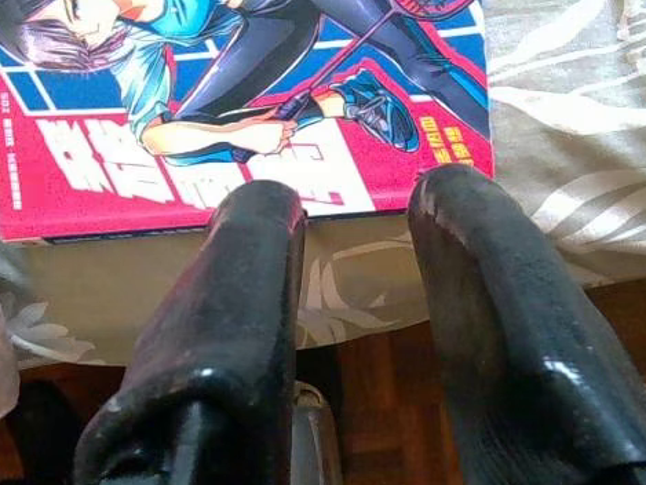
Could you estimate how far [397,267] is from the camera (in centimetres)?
26.0

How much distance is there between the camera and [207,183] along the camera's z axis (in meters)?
0.228

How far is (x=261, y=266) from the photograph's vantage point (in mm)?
69

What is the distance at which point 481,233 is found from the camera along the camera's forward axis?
0.231 feet

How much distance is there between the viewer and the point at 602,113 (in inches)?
9.44

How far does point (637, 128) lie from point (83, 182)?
0.789 ft

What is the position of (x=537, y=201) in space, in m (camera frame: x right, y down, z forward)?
(0.099, -0.019, 0.248)

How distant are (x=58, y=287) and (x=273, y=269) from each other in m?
0.214

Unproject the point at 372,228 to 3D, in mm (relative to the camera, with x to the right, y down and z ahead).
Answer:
(22, -6, 247)

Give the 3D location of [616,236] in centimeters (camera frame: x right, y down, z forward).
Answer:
(14.5, -0.3, 26.2)

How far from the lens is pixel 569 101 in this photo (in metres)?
0.239

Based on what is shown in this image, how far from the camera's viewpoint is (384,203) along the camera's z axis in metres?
0.229

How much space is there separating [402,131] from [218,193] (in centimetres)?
8.0

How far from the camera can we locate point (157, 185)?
0.228 meters

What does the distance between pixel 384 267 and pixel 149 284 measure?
0.109 metres

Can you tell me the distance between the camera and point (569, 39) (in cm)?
23.9

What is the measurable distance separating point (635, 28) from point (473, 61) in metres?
0.081

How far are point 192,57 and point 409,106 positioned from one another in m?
0.091
